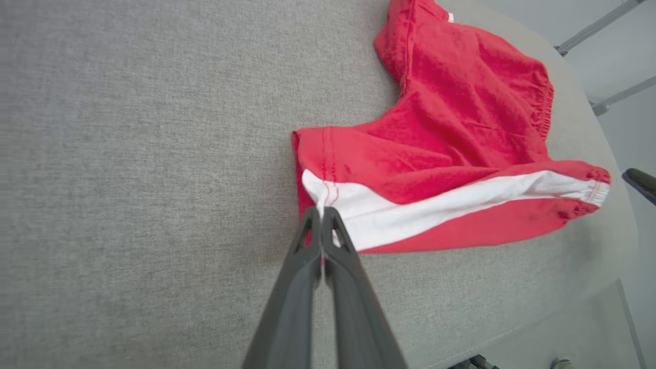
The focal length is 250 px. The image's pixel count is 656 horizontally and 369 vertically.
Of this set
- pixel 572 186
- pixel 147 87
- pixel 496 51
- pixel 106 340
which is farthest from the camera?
pixel 496 51

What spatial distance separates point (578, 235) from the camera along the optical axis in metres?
0.314

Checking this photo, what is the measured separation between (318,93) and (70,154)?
0.150m

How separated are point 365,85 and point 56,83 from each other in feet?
0.643

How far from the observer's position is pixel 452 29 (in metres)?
0.232

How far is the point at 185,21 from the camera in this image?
160 millimetres

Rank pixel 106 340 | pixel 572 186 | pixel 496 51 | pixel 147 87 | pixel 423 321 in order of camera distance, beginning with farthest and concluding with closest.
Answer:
pixel 496 51 > pixel 572 186 > pixel 423 321 > pixel 147 87 > pixel 106 340

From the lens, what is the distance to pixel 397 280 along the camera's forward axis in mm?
186

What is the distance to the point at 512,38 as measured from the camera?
40.1 centimetres

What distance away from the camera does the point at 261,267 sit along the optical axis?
0.148 meters

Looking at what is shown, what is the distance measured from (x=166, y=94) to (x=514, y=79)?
0.346 metres

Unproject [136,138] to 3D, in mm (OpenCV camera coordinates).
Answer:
(-104, -31, 134)

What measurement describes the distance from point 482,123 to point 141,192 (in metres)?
0.276

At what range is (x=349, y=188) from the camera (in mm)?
151

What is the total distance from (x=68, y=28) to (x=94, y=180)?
0.092 metres

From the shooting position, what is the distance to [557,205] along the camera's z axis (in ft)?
0.727

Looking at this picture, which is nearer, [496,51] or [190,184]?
[190,184]

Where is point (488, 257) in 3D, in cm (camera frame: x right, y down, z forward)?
(15.0, 5.7, 23.2)

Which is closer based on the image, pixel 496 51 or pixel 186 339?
pixel 186 339

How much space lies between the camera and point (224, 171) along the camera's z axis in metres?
0.149

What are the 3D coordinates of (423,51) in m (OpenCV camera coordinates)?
(0.083, -0.126, 0.216)

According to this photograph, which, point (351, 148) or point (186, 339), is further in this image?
point (351, 148)

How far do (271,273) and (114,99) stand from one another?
0.430 ft
